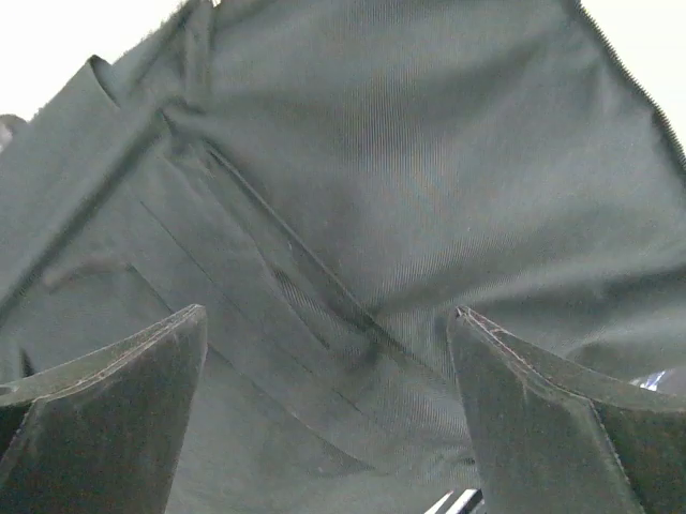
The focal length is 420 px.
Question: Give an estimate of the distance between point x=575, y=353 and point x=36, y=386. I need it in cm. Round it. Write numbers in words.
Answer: twenty-four centimetres

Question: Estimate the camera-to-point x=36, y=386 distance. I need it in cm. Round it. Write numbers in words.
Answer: eight centimetres

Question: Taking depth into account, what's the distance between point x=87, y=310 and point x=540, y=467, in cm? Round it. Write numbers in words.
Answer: twenty-one centimetres

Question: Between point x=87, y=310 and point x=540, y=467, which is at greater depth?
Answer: point x=87, y=310

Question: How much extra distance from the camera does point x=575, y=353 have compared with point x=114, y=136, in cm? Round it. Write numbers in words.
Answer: four centimetres

